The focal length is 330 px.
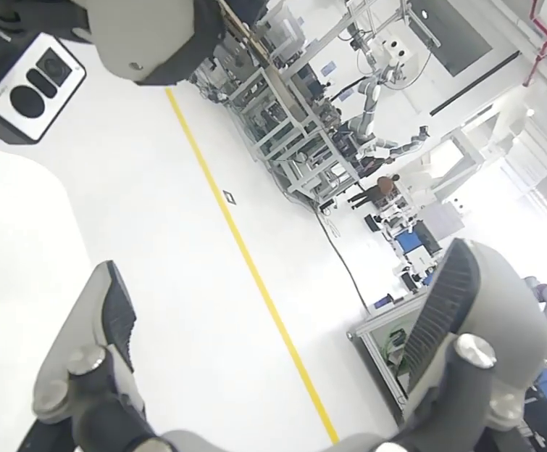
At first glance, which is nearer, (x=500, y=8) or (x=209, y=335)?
(x=209, y=335)

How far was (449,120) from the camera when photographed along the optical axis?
5.76 metres

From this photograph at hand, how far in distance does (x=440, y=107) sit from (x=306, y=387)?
18.319 ft

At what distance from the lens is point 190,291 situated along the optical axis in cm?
170.0

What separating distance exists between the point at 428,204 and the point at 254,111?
12.701ft

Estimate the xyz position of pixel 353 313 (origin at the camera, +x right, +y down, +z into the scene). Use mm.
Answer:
(902, 1004, 3594)

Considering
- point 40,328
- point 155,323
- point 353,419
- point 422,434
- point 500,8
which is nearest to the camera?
point 422,434

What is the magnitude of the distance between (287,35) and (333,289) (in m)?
3.16

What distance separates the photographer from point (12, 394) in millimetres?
306

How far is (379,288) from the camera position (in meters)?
4.97

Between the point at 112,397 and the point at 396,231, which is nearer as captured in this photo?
the point at 112,397

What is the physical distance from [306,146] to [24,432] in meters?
4.12

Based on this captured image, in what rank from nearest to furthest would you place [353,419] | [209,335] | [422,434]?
[422,434]
[209,335]
[353,419]

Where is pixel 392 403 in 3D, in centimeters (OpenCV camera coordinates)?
(116.0, 173.5, 304.7)

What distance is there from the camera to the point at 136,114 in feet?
7.47

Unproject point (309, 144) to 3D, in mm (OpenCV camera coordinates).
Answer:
(464, -1017, 4164)

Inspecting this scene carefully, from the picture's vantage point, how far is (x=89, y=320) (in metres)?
0.09

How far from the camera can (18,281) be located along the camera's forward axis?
0.37m

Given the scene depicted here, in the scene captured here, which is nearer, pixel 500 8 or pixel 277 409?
pixel 277 409

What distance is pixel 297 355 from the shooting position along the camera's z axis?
218.4 centimetres

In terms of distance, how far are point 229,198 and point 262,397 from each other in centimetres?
156.7

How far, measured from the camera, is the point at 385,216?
247.68 inches

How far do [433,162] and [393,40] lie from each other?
2.70 metres
